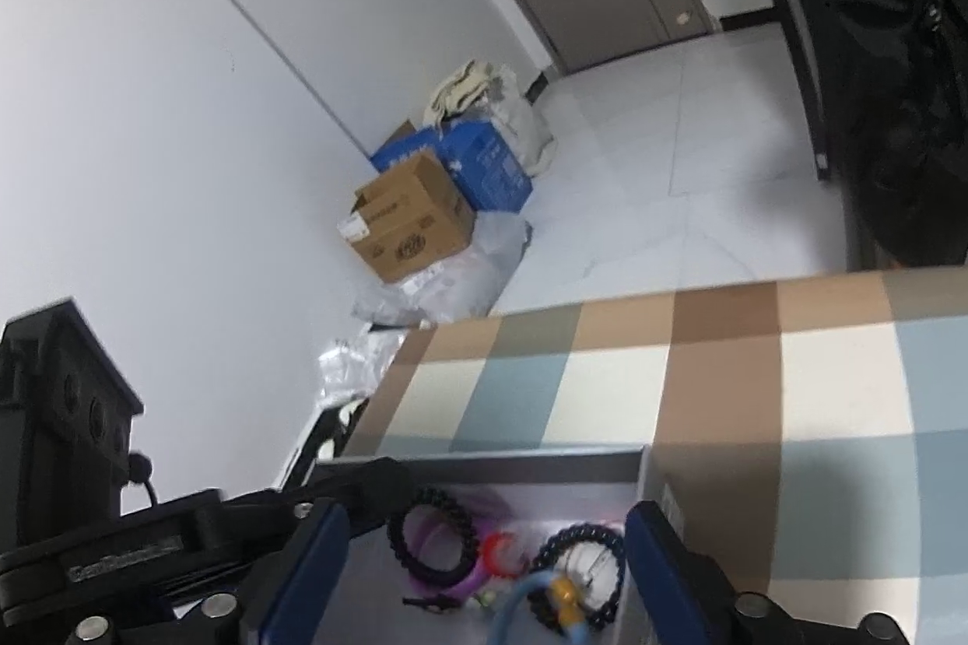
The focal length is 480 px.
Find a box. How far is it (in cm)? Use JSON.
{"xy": [408, 220], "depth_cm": 106.0}
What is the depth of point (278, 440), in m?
1.033
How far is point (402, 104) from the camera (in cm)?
135.3
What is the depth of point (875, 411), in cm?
15.7
